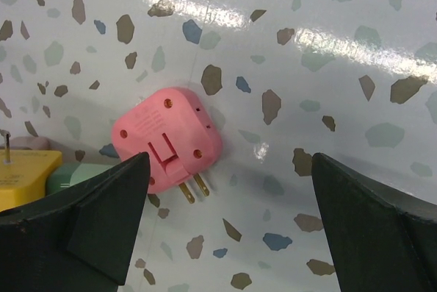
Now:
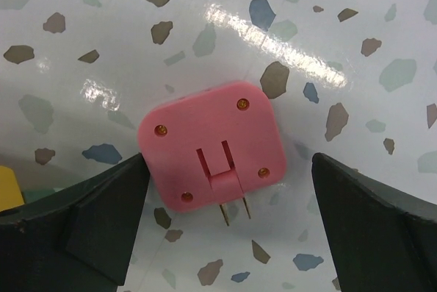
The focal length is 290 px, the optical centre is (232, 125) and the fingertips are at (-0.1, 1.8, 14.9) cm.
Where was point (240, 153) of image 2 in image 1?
[176, 141]
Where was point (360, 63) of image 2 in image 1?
[279, 52]
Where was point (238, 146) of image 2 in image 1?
[173, 136]
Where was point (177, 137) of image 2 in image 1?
[133, 136]
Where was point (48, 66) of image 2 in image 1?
[75, 95]
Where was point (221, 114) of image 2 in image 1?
[156, 113]
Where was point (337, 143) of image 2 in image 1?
[276, 125]
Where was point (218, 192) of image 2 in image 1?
[171, 175]
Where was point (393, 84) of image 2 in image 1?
[316, 64]
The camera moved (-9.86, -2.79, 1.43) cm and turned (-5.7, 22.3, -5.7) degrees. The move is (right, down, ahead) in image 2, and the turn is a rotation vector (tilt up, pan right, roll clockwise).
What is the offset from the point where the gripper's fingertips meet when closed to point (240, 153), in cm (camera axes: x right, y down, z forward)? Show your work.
Same point in image 1: (176, 141)
Lens distortion: small
With the camera's turn undone = (176, 141) rotated by (5.7, -22.3, 5.7) degrees = (42, 99)
Parallax in x = 42 - 240 = -198 px
Pixels from centre = 42 - 232 = -190 px
Depth = (focal length * move right - pixels from centre * move ahead) / parallax = (290 * (-9.86) - (-190) * 1.43) / (-198) = (-2859.4 - (-271.7)) / (-198) = -2587.7 / (-198) = 13.1 cm
Right of the camera = (x - centre x) * depth / focal length = (240 - 232) * 13.1 / 290 = 0.4 cm
Down from the camera = (y - centre y) * depth / focal length = (153 - 125) * 13.1 / 290 = 1.3 cm
Offset = (right, down, depth) - fingertips = (0.4, 1.3, 13.1) - (-0.1, 1.8, 14.9) = (0.5, -0.5, -1.8) cm
Between the fingers? maybe
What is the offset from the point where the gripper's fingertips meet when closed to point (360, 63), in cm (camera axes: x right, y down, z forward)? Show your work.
Same point in image 1: (279, 52)
Lens distortion: small
With the camera's turn undone = (279, 52) rotated by (5.7, -22.3, 5.7) degrees = (173, 19)
Parallax in x = 173 - 360 = -187 px
Pixels from centre = 173 - 232 = -59 px
Depth = (focal length * move right - pixels from centre * move ahead) / parallax = (290 * (-9.86) - (-59) * 1.43) / (-187) = (-2859.4 - (-84.37)) / (-187) = -2775.03 / (-187) = 14.8 cm
Right of the camera = (x - centre x) * depth / focal length = (360 - 232) * 14.8 / 290 = 6.5 cm
Down from the camera = (y - centre y) * depth / focal length = (63 - 125) * 14.8 / 290 = -3.2 cm
Offset = (right, down, depth) - fingertips = (6.5, -3.2, 14.8) - (-0.1, 1.8, 14.9) = (6.6, -5.0, -0.1) cm
Between the fingers? no
